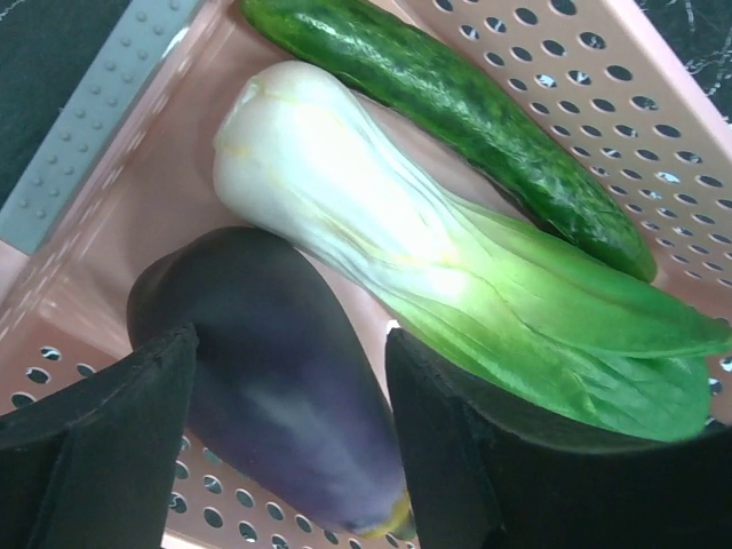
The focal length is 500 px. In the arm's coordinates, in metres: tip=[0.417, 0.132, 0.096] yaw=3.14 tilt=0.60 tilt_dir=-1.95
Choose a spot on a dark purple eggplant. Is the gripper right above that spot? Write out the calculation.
Dark purple eggplant: pixel (288, 406)
Going straight down, the gripper lands at: (282, 329)
Offset right in the picture ~ -0.001 m
Offset up in the picture ~ -0.021 m
Picture right, in the arm's axes = (cos(yaw), sin(yaw)) = (cos(3.14), sin(3.14)) = (-1.000, 0.002)
Picture up, in the arm's axes = (-sin(yaw), cos(yaw)) = (-0.002, -1.000)
Move = offset right * picture right + offset up * picture up = -0.001 * (-1.000, 0.002) + (-0.021) * (-0.002, -1.000) = (0.001, 0.021) m
New position = tip + move = (0.417, 0.132) + (0.001, 0.021) = (0.418, 0.153) m
Length of the move = sqrt(0.001**2 + 0.021**2) = 0.021 m
Lined up (within 0.02 m)? 0.021 >= 0.02, so no
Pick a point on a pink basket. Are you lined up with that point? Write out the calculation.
Pink basket: pixel (113, 206)
Going straight down, the gripper lands at: (282, 329)
Offset right in the picture ~ -0.054 m
Offset up in the picture ~ 0.029 m
Picture right, in the arm's axes = (cos(yaw), sin(yaw)) = (cos(3.14), sin(3.14)) = (-1.000, 0.002)
Picture up, in the arm's axes = (-sin(yaw), cos(yaw)) = (-0.002, -1.000)
Move = offset right * picture right + offset up * picture up = -0.054 * (-1.000, 0.002) + 0.029 * (-0.002, -1.000) = (0.054, -0.029) m
New position = tip + move = (0.417, 0.132) + (0.054, -0.029) = (0.471, 0.103) m
Length of the move = sqrt(0.054**2 + (-0.029)**2) = 0.061 m
Lined up (within 0.02 m)? 0.061 >= 0.02, so no
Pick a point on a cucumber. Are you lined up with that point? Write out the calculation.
Cucumber: pixel (342, 34)
Going straight down, the gripper lands at: (282, 329)
Offset right in the picture ~ 0.029 m
Offset up in the picture ~ 0.090 m
Picture right, in the arm's axes = (cos(yaw), sin(yaw)) = (cos(3.14), sin(3.14)) = (-1.000, 0.002)
Picture up, in the arm's axes = (-sin(yaw), cos(yaw)) = (-0.002, -1.000)
Move = offset right * picture right + offset up * picture up = 0.029 * (-1.000, 0.002) + 0.090 * (-0.002, -1.000) = (-0.029, -0.090) m
New position = tip + move = (0.417, 0.132) + (-0.029, -0.090) = (0.388, 0.042) m
Length of the move = sqrt((-0.029)**2 + (-0.090)**2) = 0.095 m
Lined up (within 0.02 m)? 0.095 >= 0.02, so no
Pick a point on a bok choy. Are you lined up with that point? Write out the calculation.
Bok choy: pixel (572, 334)
Going straight down, the gripper lands at: (282, 329)
Offset right in the picture ~ 0.107 m
Offset up in the picture ~ -0.011 m
Picture right, in the arm's axes = (cos(yaw), sin(yaw)) = (cos(3.14), sin(3.14)) = (-1.000, 0.002)
Picture up, in the arm's axes = (-sin(yaw), cos(yaw)) = (-0.002, -1.000)
Move = offset right * picture right + offset up * picture up = 0.107 * (-1.000, 0.002) + (-0.011) * (-0.002, -1.000) = (-0.107, 0.011) m
New position = tip + move = (0.417, 0.132) + (-0.107, 0.011) = (0.310, 0.143) m
Length of the move = sqrt((-0.107)**2 + 0.011**2) = 0.108 m
Lined up (within 0.02 m)? 0.108 >= 0.02, so no
